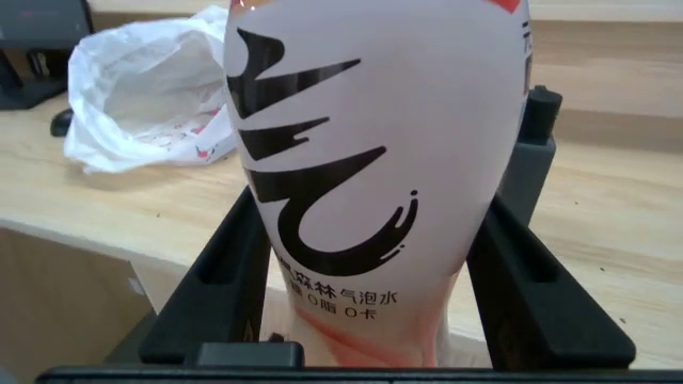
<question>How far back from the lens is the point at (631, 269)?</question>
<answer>12.9 inches</answer>
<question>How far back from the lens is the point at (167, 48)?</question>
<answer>24.3 inches</answer>
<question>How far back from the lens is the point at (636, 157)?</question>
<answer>18.7 inches</answer>
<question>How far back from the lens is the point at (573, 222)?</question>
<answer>15.0 inches</answer>
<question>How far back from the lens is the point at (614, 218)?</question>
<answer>15.1 inches</answer>
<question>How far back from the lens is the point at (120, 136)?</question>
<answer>20.8 inches</answer>
